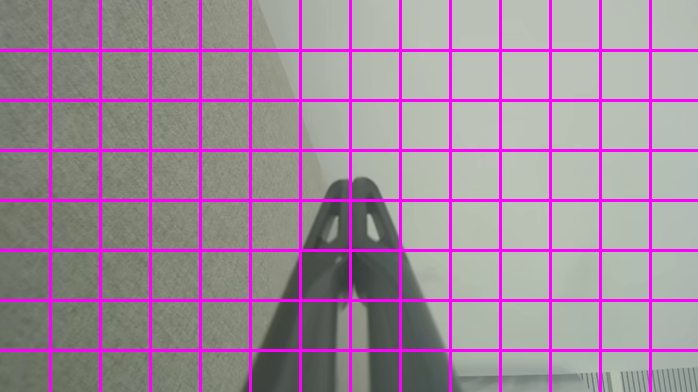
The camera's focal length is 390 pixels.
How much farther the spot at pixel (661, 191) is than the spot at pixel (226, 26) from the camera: 0.45 meters.
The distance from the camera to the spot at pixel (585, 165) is 0.72 meters.
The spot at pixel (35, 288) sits 0.15 meters from the camera.
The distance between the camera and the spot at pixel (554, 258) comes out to 0.87 meters.
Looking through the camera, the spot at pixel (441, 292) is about 0.97 meters away.
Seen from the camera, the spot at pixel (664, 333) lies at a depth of 0.99 meters.
